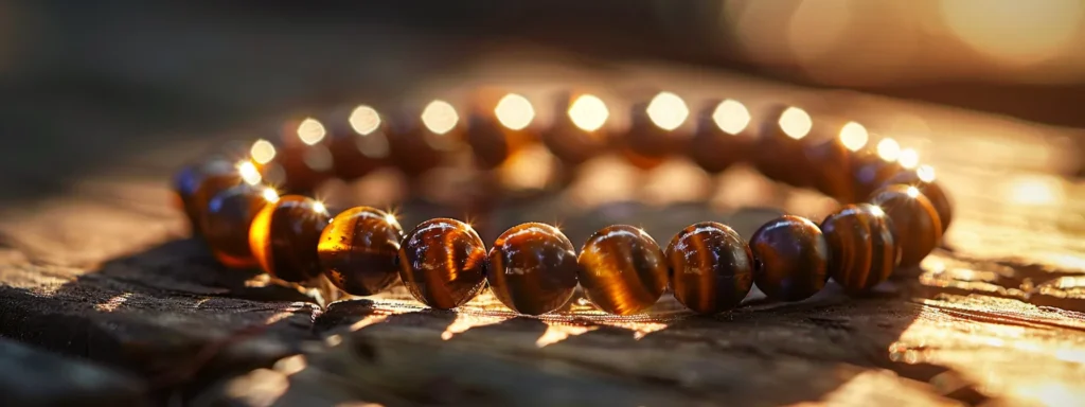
<question>Estimate depth: the beaded bracelet at [544, 250]. Round it. Write numbers in words.</question>
<answer>eleven centimetres</answer>
<question>Please, the length of the beaded bracelet at [544, 250]? Round it. Write numbers in words.</question>
<answer>seven centimetres</answer>
<question>Depth of the brown bead at [710, 267] from the viewer? Round it. Write numbers in words.</question>
<answer>eleven centimetres</answer>
